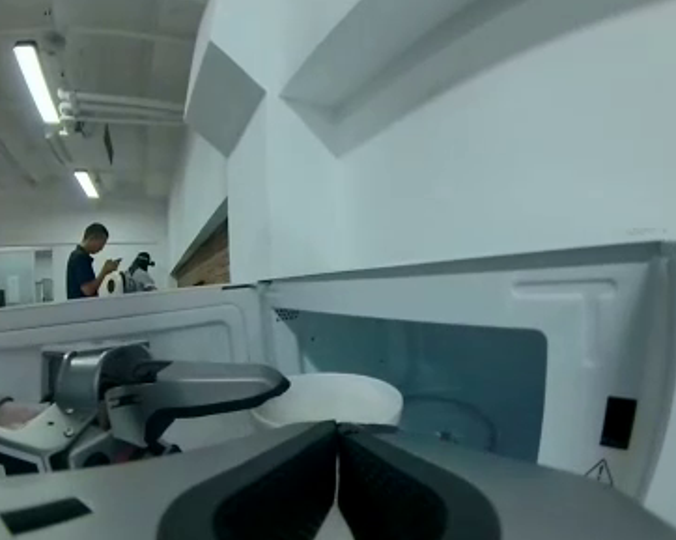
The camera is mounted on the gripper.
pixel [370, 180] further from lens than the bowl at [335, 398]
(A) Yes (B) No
A
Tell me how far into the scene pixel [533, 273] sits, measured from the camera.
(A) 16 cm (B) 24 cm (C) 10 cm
C
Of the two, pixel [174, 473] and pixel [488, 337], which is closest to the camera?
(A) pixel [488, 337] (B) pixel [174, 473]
B
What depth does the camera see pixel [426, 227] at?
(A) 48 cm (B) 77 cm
A
